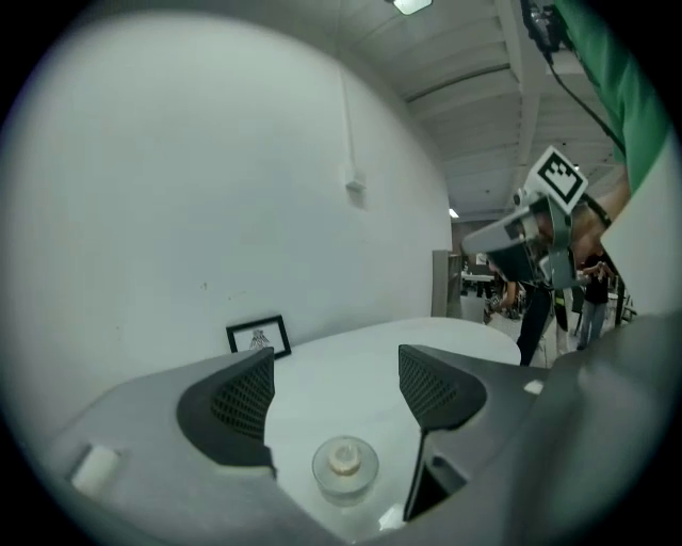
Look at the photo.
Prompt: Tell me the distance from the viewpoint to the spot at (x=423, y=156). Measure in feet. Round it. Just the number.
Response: 4

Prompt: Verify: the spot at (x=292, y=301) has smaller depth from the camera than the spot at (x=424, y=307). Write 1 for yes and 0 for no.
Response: 1

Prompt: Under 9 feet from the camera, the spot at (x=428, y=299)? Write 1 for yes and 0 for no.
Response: 1

